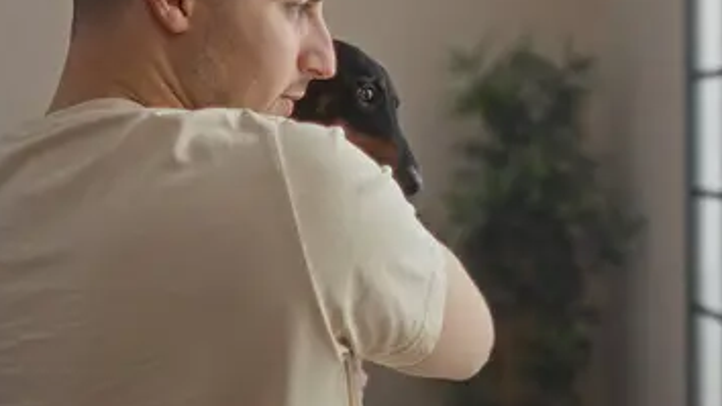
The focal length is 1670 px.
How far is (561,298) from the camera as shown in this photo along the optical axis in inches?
162

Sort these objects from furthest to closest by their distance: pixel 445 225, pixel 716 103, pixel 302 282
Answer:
pixel 445 225, pixel 716 103, pixel 302 282

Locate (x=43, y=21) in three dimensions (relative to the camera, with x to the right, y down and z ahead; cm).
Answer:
(-84, -48, 443)

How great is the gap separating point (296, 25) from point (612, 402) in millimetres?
3671

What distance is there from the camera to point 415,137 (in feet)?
14.7

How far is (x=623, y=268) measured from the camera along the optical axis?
4.37 metres

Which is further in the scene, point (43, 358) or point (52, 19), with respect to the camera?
point (52, 19)

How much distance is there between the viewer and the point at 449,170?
449 centimetres

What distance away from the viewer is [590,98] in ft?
14.7

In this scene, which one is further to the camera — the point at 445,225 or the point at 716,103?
the point at 445,225

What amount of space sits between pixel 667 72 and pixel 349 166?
3173 millimetres

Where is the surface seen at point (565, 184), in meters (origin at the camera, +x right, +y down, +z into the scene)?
(0.50, -0.04, 4.08)

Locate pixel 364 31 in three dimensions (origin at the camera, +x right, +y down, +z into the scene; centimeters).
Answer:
(1, -46, 446)

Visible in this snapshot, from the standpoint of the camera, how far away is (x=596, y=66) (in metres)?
4.47

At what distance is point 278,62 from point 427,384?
11.9 feet

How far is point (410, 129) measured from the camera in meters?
4.49

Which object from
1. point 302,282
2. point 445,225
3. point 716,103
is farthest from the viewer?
point 445,225

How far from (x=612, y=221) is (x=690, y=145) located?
377 mm

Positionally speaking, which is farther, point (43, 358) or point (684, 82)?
point (684, 82)

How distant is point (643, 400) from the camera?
423 cm

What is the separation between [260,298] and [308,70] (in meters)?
0.17

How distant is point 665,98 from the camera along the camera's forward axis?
3.96 meters

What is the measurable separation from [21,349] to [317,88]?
0.26 meters
